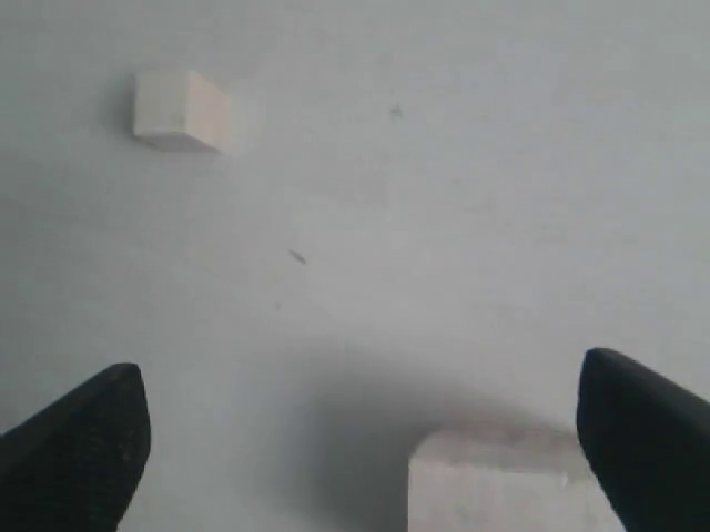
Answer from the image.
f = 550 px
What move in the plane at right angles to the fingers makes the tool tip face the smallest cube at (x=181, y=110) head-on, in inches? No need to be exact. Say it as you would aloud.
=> left by four inches and up by one inch
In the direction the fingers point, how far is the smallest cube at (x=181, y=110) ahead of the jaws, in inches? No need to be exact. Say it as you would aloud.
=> ten inches
